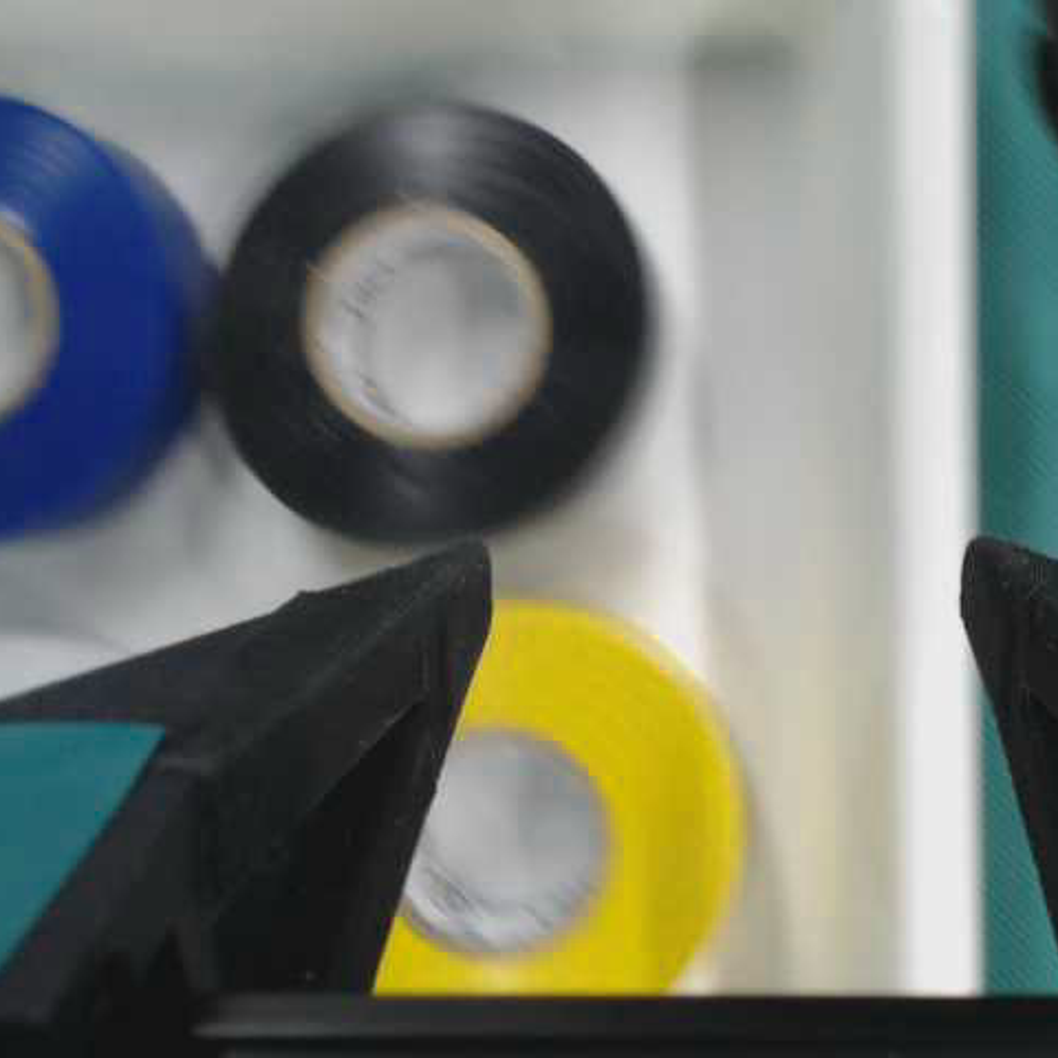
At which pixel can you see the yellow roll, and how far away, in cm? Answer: (571, 805), 22.9 cm
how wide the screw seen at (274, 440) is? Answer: Not in the image
